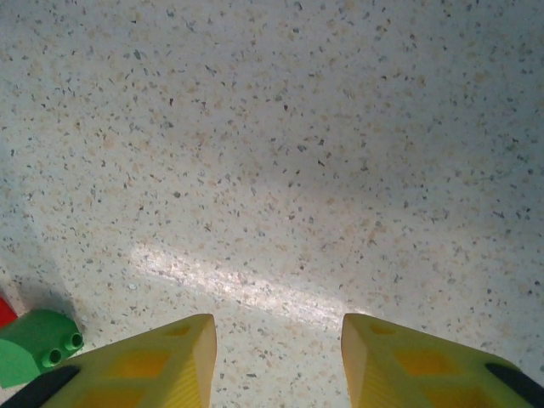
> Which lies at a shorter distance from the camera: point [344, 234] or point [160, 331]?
Point [160, 331]
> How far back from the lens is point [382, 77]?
152 millimeters
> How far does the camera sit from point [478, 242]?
157 millimeters
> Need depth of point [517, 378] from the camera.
58 millimeters
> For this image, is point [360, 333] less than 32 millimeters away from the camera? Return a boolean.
False
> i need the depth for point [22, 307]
209 millimeters
